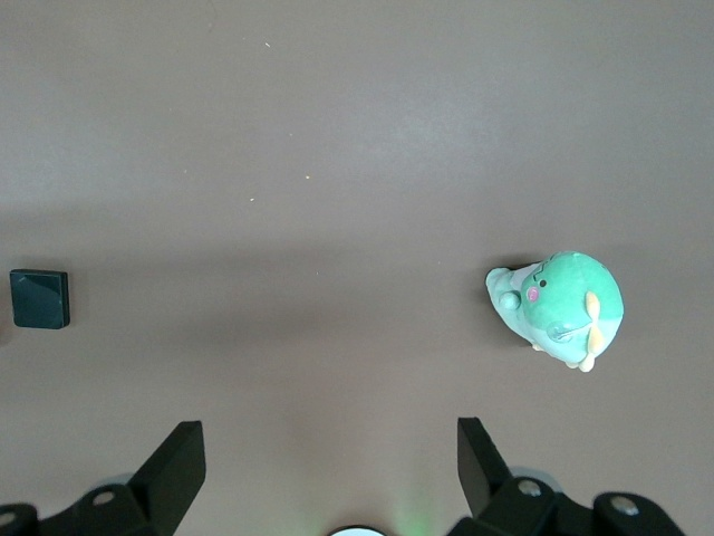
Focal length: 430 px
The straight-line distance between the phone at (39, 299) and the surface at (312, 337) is 39 cm.
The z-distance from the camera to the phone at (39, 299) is 61 cm.
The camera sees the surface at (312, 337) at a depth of 64 cm.
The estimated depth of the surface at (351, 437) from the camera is 67 cm.
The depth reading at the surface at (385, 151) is 58 cm.
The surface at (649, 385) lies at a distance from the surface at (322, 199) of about 57 cm.
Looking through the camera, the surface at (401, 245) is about 61 cm away.
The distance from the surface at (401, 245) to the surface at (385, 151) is 13 cm.
